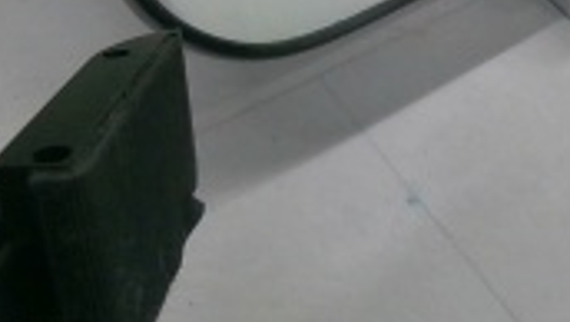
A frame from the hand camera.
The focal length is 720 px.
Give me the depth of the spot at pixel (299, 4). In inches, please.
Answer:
around 5.9 in
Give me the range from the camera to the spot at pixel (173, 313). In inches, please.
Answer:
around 6.0 in
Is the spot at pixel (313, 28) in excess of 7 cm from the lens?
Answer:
yes
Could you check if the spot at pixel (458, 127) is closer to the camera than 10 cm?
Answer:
no
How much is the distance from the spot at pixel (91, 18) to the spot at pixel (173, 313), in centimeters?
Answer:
around 8.7 cm
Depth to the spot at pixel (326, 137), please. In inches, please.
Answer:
around 6.9 in
